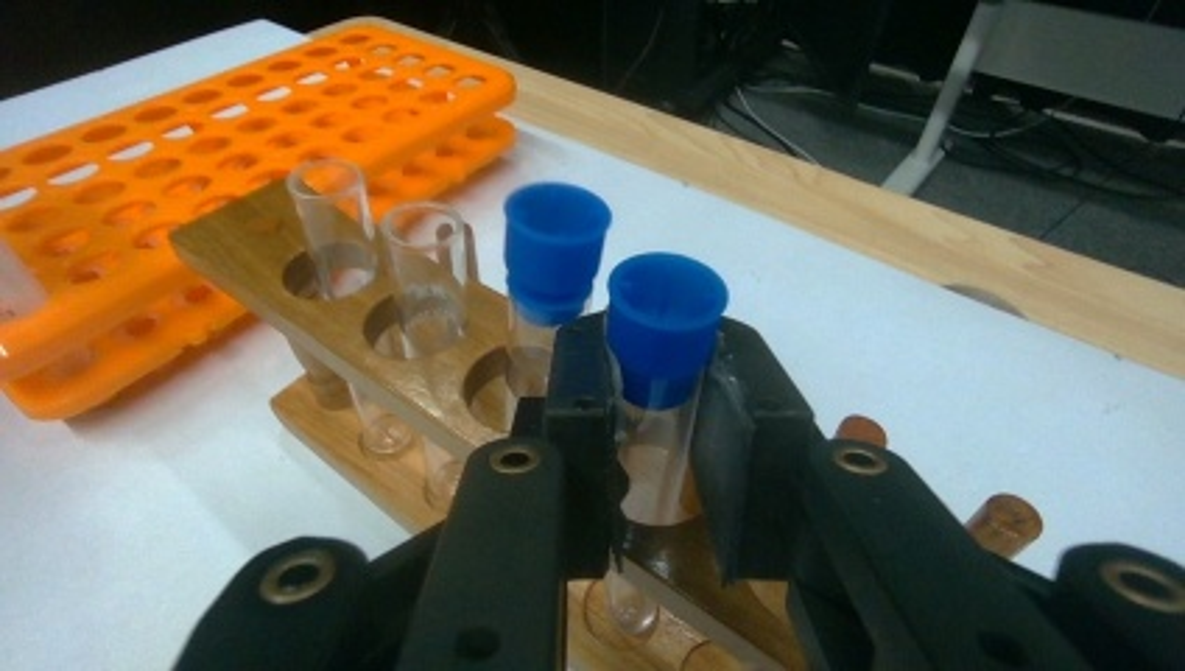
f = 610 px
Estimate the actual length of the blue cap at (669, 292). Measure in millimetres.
19 millimetres
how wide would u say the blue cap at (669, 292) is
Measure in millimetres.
13 millimetres
